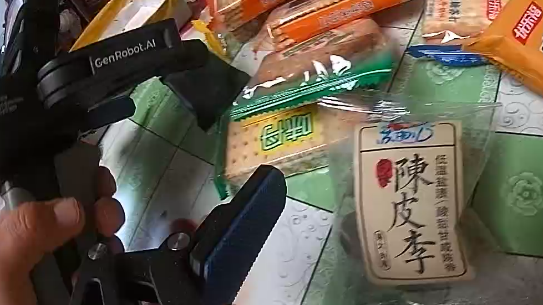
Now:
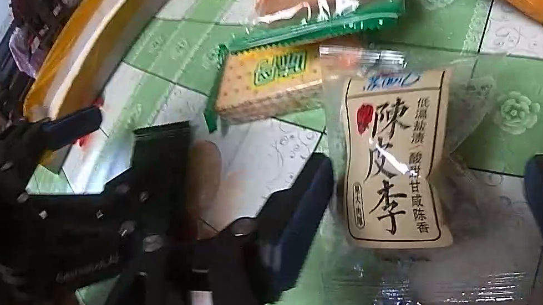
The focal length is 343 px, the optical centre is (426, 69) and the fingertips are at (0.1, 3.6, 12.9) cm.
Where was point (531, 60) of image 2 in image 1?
[541, 138]
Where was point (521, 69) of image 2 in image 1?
[532, 148]
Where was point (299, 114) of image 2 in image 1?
[310, 182]
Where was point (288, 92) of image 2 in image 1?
[298, 155]
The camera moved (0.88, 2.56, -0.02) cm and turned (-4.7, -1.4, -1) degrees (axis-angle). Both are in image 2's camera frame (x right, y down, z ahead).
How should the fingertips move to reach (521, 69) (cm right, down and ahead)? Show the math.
Match in image 1: (532, 148)
Lens distortion: too large to triangulate
Depth by eye ≈ 15.4 cm
Right of the camera = (x - centre x) × depth / focal length = (521 - 426) × 15.4 / 343 = 4.3 cm
Down from the camera = (y - centre y) × depth / focal length = (69 - 69) × 15.4 / 343 = 0.0 cm
From the fingertips = (right, down, depth) - fingertips = (4.3, 0.0, 15.4) - (0.1, 3.6, 12.9) = (4.2, -3.6, 2.5) cm
Would the fingertips close on that exact spot? no
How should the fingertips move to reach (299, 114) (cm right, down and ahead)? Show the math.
Match in image 1: (310, 182)
Lens distortion: too large to triangulate
Depth by eye ≈ 16.3 cm
Right of the camera ≈ -6.4 cm
Down from the camera ≈ 2.3 cm
From the fingertips = (right, down, depth) - fingertips = (-6.4, 2.3, 16.3) - (0.1, 3.6, 12.9) = (-6.5, -1.3, 3.4) cm
Would the fingertips close on that exact spot? no
